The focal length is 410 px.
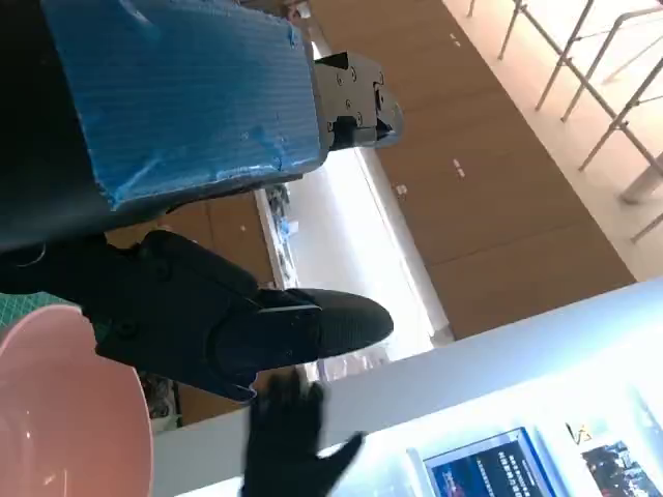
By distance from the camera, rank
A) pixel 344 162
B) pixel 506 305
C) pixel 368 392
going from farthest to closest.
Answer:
pixel 344 162 → pixel 506 305 → pixel 368 392

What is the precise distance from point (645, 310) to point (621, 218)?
1341 mm

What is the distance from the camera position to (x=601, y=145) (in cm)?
221.4

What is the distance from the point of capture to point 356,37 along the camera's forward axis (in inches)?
94.03

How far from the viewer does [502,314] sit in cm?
164.8

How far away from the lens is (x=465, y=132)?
2031mm

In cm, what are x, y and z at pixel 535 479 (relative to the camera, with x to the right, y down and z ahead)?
(50.5, 56.4, 99.1)

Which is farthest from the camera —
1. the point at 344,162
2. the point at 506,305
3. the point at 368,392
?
the point at 344,162

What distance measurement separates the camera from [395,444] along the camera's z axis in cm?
101.0

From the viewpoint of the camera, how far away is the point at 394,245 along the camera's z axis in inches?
75.21

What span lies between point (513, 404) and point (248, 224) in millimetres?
1324

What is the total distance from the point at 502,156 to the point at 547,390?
4.173 feet

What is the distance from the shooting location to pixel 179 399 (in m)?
1.585

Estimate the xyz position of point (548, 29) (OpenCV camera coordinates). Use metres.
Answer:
(1.376, -1.397, 2.533)

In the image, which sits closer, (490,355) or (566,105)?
(490,355)

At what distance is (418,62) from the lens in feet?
7.396

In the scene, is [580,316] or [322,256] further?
[322,256]

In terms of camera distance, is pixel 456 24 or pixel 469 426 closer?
pixel 469 426

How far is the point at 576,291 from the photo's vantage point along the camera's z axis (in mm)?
1648

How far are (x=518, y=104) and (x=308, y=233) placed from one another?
1.531m

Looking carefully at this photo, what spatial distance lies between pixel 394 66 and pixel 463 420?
6.294 feet

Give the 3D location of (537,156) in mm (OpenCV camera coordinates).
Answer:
(990, -451, 1930)

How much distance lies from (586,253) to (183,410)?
5.802ft
